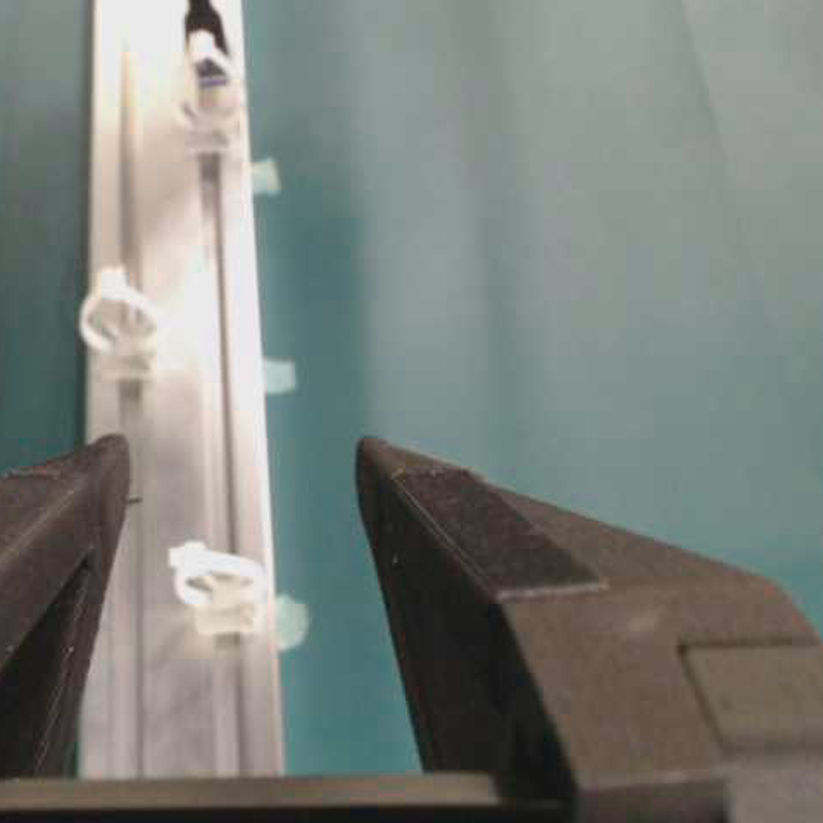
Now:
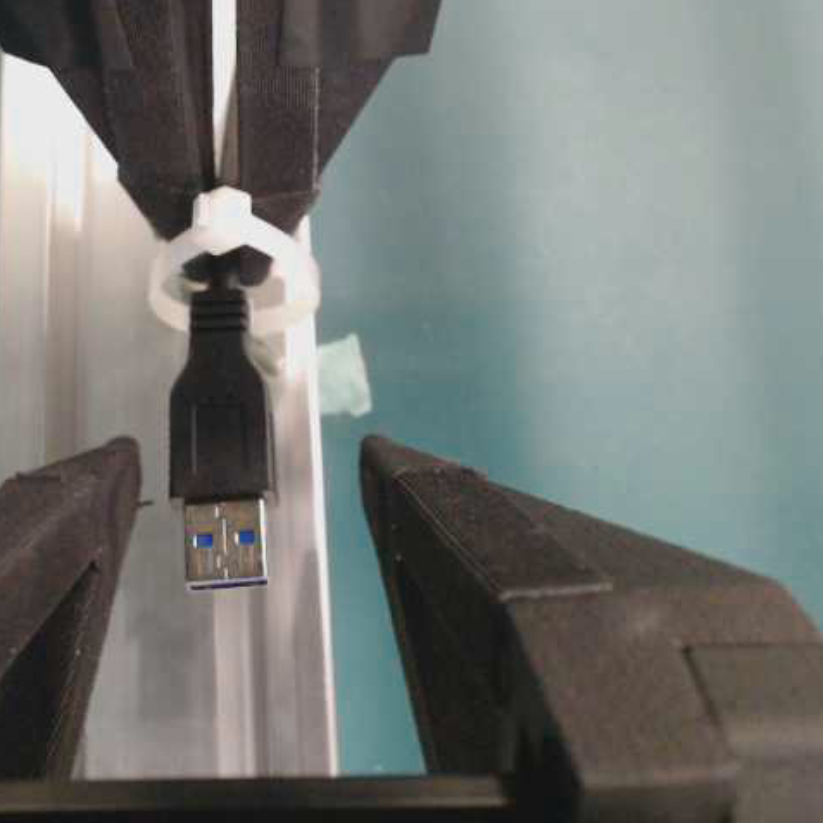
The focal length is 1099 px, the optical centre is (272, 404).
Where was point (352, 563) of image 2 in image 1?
[268, 254]
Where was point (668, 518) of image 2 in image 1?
[423, 234]
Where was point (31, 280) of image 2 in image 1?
[111, 126]
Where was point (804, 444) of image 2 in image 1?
[491, 202]
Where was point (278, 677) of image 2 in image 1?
[230, 282]
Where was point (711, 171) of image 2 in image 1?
[450, 88]
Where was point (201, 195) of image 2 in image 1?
[195, 34]
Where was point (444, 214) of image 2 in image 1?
[316, 108]
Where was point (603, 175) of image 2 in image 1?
[395, 90]
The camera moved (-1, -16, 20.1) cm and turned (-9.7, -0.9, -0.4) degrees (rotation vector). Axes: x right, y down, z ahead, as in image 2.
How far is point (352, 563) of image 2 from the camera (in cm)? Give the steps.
Match in image 1: (268, 254)
Lens distortion: small
Without the rotation = (268, 254) rotated by (9.7, 0.9, 0.4) degrees = (287, 58)
Disparity in y = 58 - 563 = -505 px
Pixels from centre = 58 - 404 = -346 px
Depth = (focal length × move down - pixels from centre × move ahead) / disparity = (1099 × (-16) - (-346) × 20.1) / (-505) = (-17584 - (-6954.6)) / (-505) = -10629.4 / (-505) = 21.0 cm
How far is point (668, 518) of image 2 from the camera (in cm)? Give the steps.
Match in image 1: (423, 234)
Lens distortion: small
Without the rotation = (423, 234) rotated by (9.7, 0.9, 0.4) degrees = (449, 37)
Disparity in y = 37 - 518 = -481 px
Pixels from centre = 37 - 404 = -367 px
Depth = (focal length × move down - pixels from centre × move ahead) / disparity = (1099 × (-16) - (-367) × 20.1) / (-481) = (-17584 - (-7376.7)) / (-481) = -10207.3 / (-481) = 21.2 cm
